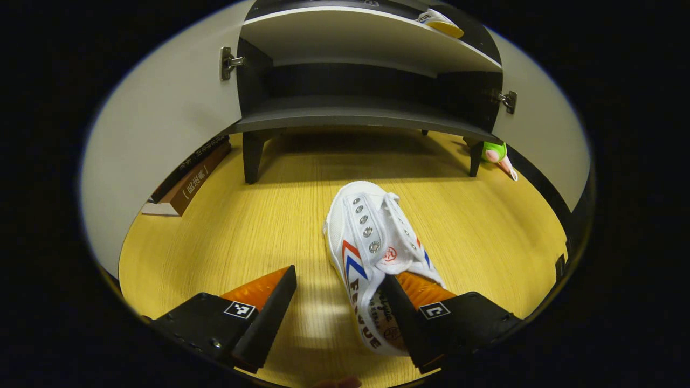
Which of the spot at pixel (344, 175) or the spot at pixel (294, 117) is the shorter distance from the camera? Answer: the spot at pixel (294, 117)
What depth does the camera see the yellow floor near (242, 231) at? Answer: around 8 inches
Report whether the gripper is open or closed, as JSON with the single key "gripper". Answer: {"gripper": "open"}
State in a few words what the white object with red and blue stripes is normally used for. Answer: Wearing on a foot
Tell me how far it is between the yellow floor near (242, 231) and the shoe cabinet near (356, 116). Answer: around 9 inches
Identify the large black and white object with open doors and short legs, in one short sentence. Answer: It is a cabinet.
